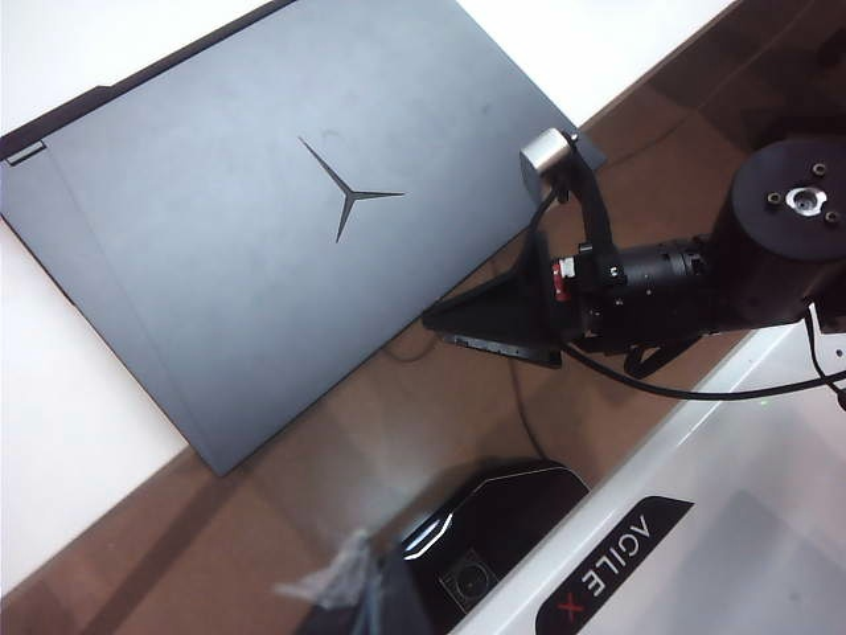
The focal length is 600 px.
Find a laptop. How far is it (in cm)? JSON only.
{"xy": [251, 208], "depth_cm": 40.6}
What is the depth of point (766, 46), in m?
1.657
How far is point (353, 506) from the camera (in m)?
1.102
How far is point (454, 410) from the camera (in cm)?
118.9
